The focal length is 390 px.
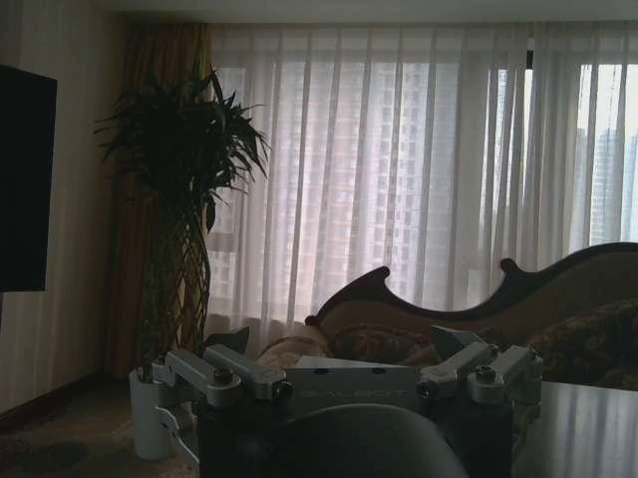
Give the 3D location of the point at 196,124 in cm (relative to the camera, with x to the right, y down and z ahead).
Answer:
(-51.7, -50.4, 165.0)

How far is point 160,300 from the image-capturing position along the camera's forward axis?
5.993 ft

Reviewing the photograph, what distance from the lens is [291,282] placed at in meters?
2.46

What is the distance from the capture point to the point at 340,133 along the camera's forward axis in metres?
2.43

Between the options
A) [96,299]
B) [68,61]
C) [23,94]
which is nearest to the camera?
[23,94]

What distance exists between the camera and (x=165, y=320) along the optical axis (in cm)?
186.4

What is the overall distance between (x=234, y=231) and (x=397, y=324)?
1.28m

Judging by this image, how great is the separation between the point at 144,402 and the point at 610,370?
182.6cm

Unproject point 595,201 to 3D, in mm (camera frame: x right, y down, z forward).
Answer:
(1606, -249, 2260)

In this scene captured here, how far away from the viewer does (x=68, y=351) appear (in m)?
2.20

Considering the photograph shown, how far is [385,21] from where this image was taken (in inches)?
88.54

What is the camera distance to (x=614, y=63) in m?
2.26

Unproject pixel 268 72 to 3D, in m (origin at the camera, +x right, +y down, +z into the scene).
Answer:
(-0.326, -1.106, 2.508)

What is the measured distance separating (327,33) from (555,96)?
4.692 feet

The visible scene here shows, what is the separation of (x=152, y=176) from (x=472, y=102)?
185.0cm

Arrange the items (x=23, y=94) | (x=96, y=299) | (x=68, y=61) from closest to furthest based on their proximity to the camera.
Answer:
(x=23, y=94), (x=68, y=61), (x=96, y=299)

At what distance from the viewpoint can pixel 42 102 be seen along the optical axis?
168.1 centimetres

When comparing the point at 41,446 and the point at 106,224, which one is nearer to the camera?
the point at 41,446

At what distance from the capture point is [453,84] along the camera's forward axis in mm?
2353

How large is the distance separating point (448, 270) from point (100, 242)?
210.9 cm

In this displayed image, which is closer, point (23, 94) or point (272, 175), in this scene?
point (23, 94)

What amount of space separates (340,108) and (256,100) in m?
0.54
